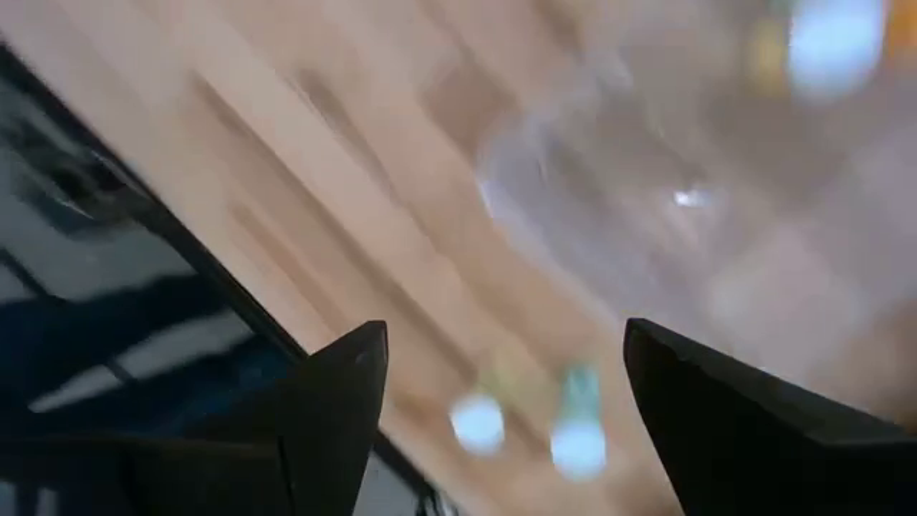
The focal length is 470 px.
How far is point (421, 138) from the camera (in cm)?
26.2
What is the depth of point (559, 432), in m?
0.227
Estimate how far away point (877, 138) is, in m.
0.206
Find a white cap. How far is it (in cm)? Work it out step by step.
Pixel: (476, 414)
Edges: (454, 433), (502, 417)
Span in the image = √((502 − 454)² + (433 − 417)²) = 51 px
Real span ≈ 2.7 cm
Depth = focal length × real span / span in the image = 470 × 2.7 / 51 = 24.9 cm
